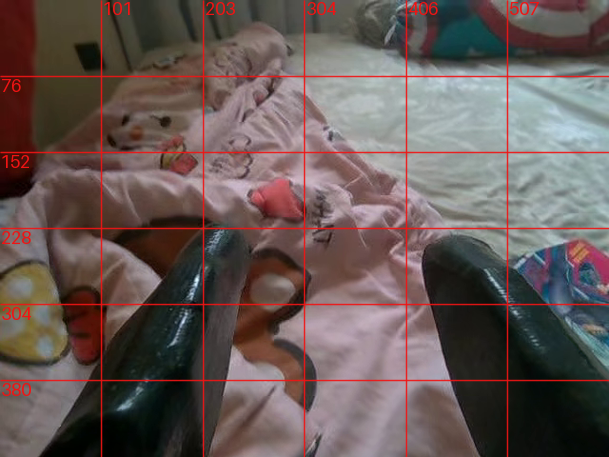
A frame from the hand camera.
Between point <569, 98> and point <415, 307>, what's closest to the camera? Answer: Point <415, 307>.
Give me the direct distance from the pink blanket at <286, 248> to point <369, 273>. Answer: Approximately 4 inches.
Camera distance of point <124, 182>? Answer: Approximately 13 inches.
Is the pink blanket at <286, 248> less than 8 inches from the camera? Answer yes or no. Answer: No.
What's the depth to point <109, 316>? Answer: Approximately 10 inches.
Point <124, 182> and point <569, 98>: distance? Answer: Approximately 35 inches.
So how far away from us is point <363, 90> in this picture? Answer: Approximately 34 inches.
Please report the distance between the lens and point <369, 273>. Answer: Approximately 16 inches.
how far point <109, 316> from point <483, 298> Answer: Approximately 10 inches.
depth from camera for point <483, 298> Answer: Approximately 3 inches.
